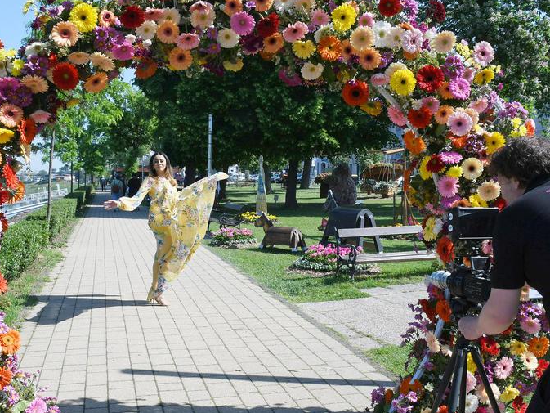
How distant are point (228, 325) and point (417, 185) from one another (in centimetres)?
366

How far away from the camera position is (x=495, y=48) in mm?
19454

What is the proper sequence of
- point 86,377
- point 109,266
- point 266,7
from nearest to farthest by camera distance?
point 266,7 < point 86,377 < point 109,266

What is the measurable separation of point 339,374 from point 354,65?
9.28ft

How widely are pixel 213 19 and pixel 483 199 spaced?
223cm

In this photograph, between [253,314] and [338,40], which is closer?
[338,40]

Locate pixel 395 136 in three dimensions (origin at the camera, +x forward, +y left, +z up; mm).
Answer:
(29361, -5962, 3447)

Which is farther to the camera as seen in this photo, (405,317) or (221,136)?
(221,136)

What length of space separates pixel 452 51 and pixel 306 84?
1170 mm

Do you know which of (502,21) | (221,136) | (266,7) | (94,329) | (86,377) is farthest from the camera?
(221,136)

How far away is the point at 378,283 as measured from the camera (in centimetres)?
986

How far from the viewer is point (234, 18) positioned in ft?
13.4

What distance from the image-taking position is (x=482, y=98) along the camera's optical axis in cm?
413

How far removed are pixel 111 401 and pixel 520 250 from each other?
362 cm

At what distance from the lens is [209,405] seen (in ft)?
15.2

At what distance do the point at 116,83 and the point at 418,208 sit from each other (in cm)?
1336

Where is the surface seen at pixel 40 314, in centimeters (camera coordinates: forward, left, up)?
(753, 308, -142)

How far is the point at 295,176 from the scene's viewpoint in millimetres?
29870

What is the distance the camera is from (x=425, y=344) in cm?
424

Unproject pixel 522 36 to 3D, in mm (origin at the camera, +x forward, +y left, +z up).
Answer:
(18840, -7796, 5352)

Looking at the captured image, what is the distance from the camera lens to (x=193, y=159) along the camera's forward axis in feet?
92.5

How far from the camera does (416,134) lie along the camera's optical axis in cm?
421
